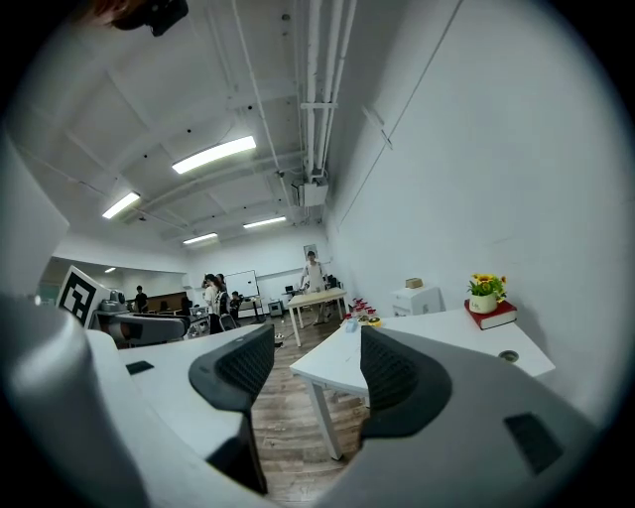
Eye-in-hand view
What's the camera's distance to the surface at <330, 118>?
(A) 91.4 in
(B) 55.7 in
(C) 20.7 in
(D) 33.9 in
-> B
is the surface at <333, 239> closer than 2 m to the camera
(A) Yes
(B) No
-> B
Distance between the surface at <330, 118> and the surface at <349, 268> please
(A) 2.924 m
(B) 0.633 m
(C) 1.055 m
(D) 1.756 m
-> A
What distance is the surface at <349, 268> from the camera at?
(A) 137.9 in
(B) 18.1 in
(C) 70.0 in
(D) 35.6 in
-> A
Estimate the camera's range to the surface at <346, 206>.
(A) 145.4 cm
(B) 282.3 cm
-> B
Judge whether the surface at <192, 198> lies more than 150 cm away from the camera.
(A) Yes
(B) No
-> A
